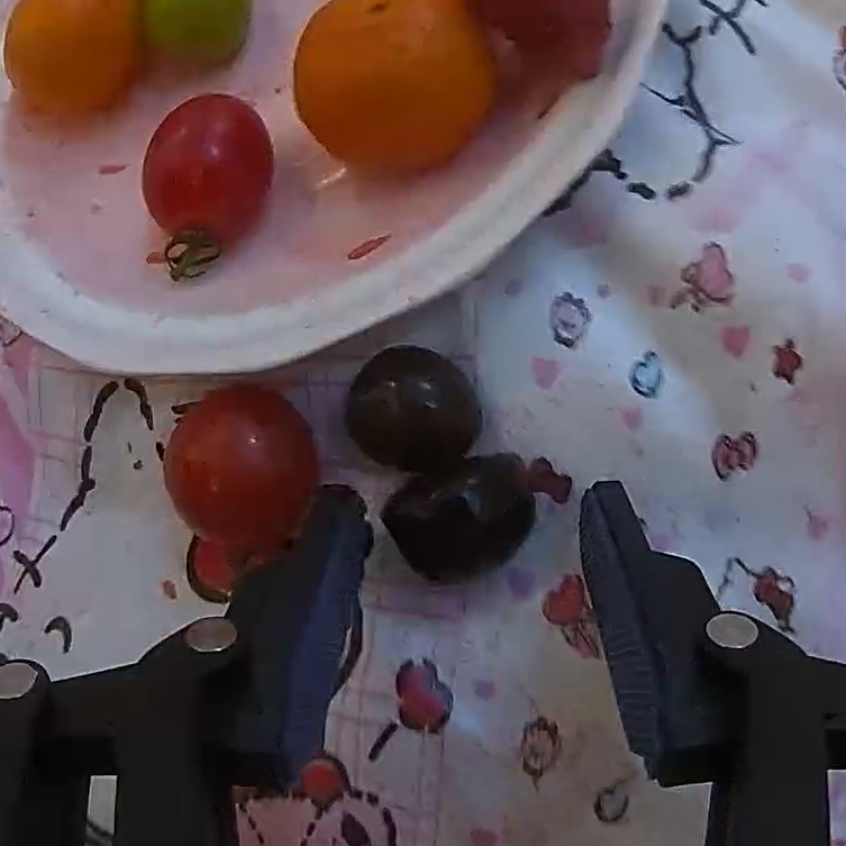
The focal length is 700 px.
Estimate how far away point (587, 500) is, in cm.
10.9
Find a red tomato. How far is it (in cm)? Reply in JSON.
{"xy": [240, 469], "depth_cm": 12.1}
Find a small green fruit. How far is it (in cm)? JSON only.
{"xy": [197, 7], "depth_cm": 15.4}
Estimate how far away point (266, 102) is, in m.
0.167
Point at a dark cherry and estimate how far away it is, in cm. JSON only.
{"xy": [457, 516], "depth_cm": 11.5}
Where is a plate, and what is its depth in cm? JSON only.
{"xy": [275, 336], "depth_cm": 12.3}
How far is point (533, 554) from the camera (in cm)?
12.4
